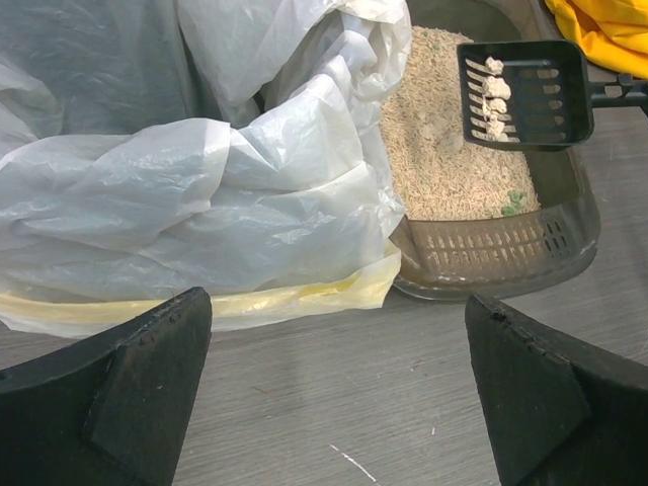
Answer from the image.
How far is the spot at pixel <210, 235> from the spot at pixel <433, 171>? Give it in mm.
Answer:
341 millimetres
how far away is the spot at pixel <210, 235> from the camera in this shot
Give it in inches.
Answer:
7.0 inches
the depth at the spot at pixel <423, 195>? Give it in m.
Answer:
0.456 metres
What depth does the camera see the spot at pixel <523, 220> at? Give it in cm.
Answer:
41.0 centimetres
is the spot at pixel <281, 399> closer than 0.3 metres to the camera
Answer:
No
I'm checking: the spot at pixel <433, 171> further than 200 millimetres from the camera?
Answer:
Yes
